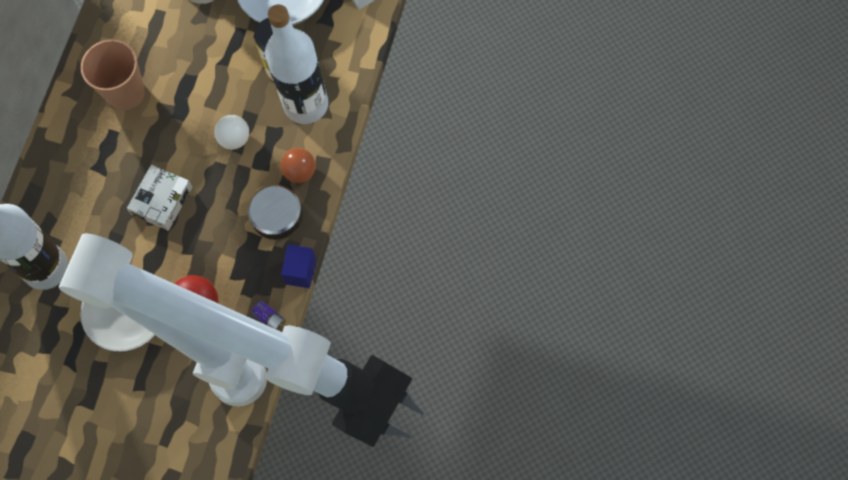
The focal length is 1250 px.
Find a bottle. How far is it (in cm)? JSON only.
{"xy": [295, 69], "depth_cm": 191.5}
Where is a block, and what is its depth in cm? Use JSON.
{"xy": [298, 266], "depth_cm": 195.2}
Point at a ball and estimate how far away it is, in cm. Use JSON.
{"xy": [231, 132], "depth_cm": 203.5}
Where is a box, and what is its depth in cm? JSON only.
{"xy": [159, 197], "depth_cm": 202.9}
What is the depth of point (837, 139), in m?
3.03
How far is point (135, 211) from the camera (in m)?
2.02
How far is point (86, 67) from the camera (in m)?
2.05
